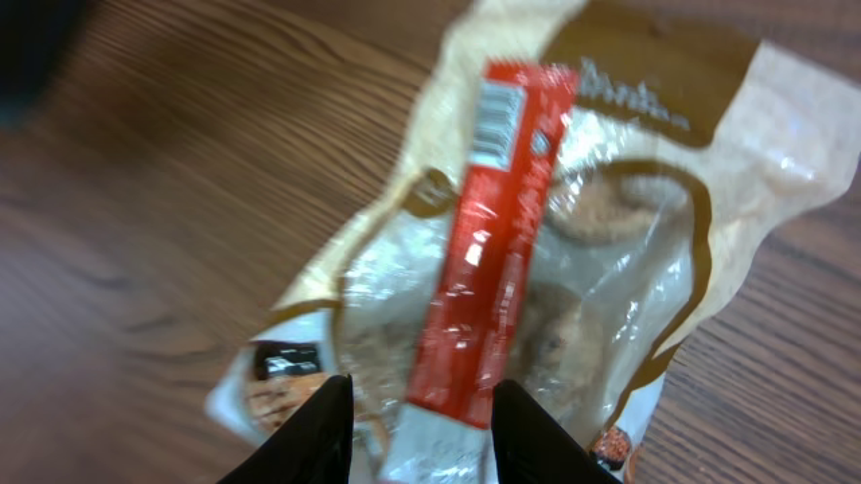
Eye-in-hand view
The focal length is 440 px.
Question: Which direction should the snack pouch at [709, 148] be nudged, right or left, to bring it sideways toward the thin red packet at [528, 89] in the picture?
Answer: Left.

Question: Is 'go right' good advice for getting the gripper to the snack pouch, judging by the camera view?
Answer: Yes.

